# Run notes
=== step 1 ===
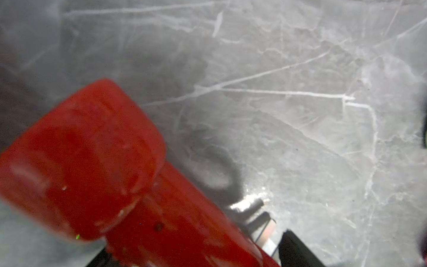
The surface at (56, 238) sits 3.6 in from the camera.
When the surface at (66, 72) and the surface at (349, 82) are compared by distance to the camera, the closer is the surface at (66, 72).
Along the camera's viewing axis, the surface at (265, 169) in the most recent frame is 4.5 in out.
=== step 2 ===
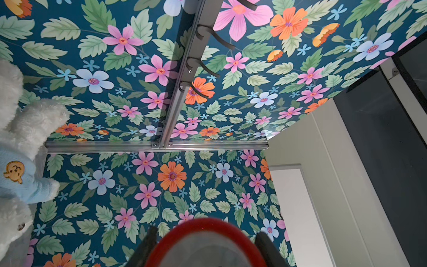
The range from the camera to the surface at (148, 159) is 33.2 in.
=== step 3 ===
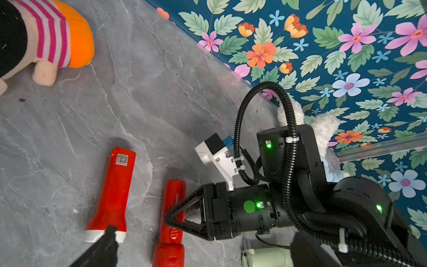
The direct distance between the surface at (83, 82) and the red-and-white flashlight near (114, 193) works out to 6.8 in.
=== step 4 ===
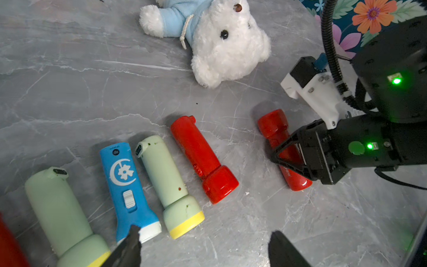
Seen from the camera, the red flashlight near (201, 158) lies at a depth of 10.6 in.
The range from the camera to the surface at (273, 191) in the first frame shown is 4.7 in.
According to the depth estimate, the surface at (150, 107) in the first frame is 3.6 in from the camera.
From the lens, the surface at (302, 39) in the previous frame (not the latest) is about 19.1 in away.
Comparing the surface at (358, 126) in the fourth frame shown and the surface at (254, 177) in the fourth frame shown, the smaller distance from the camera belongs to the surface at (358, 126) in the fourth frame shown.
